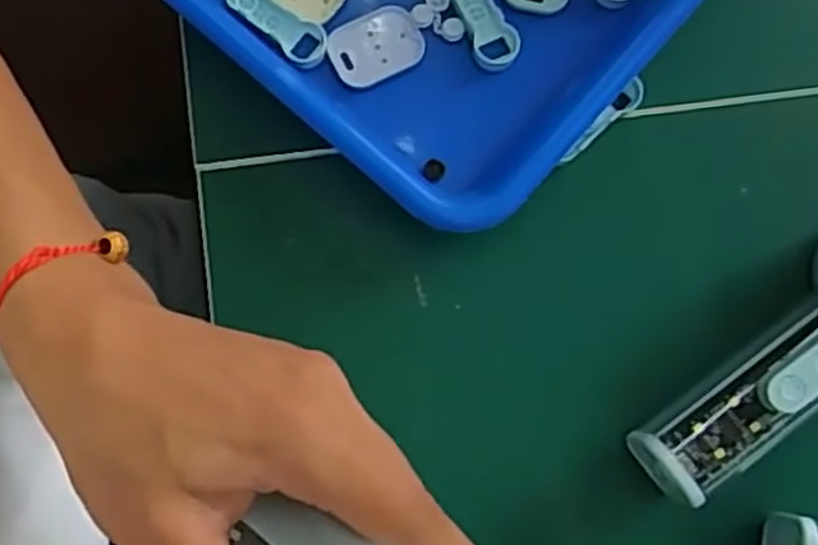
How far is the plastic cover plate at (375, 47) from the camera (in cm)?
37.4
